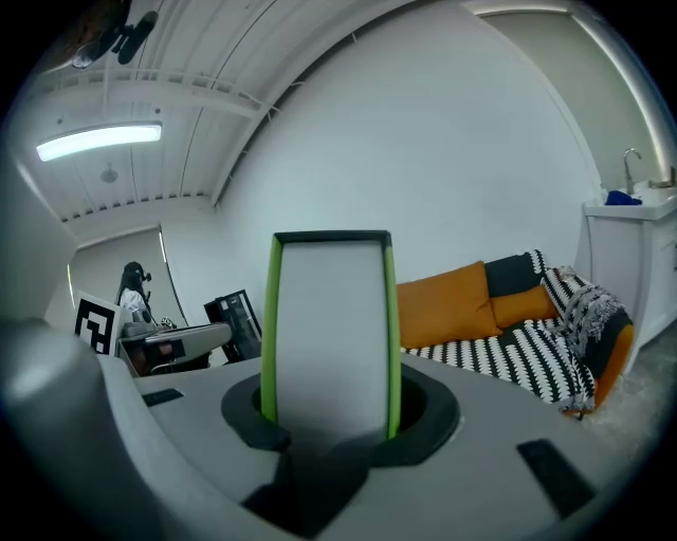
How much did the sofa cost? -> I can't tell the sofa's price from a photo.
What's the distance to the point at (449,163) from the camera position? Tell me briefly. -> About 66.9cm.
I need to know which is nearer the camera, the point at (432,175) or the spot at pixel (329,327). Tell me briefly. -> The spot at pixel (329,327) is closest.
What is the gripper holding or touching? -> I can't see it clearly holding anything; the upright grey panel with green edges in front may be part of the gripper itself.
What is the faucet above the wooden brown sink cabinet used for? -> The cabinet under the faucet is white rather than brown, and a faucet like that is used for running water.
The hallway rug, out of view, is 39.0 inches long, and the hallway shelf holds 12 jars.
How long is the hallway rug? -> 39.0 inches
